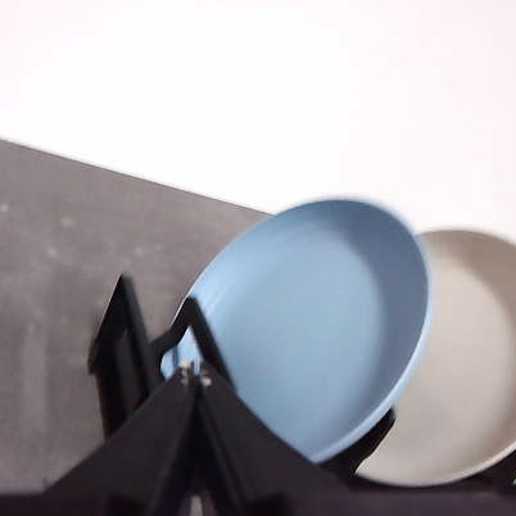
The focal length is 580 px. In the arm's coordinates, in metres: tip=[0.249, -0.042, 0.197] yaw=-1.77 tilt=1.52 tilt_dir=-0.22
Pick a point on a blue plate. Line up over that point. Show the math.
Blue plate: pixel (313, 321)
Going straight down, the gripper lands: below the picture
Offset right in the picture: about 0.120 m
Offset up in the picture: about 0.239 m
Picture right, in the arm's axes = (cos(yaw), sin(yaw)) = (cos(-1.77), sin(-1.77)) = (-0.198, -0.980)
Picture up, in the arm's axes = (-sin(yaw), cos(yaw)) = (0.980, -0.198)
Move = offset right * picture right + offset up * picture up = 0.120 * (-0.198, -0.980) + 0.239 * (0.980, -0.198) = (0.210, -0.165) m
Goal = tip + move = (0.249, -0.042) + (0.210, -0.165) = (0.459, -0.207) m
Distance to move = sqrt(0.210^2 + (-0.165)^2) = 0.267 m
Lined up already (within 0.02 m)? 0.267 >= 0.02, so no
